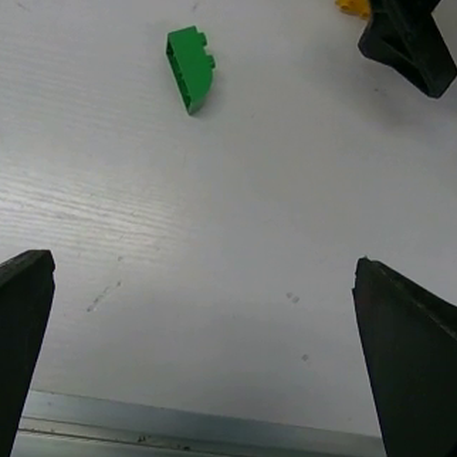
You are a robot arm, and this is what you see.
> With left and right reversed by mistake, which of the green lego near column 192, row 65 or the smaller yellow lego near column 354, row 3 would be picked as 'the one on the right'?
[A] the green lego
[B] the smaller yellow lego
[A] the green lego
> For the shortest reach from an image edge to the smaller yellow lego near column 354, row 3, should the arm enter from the left or right edge?
[A] left
[B] right
[B] right
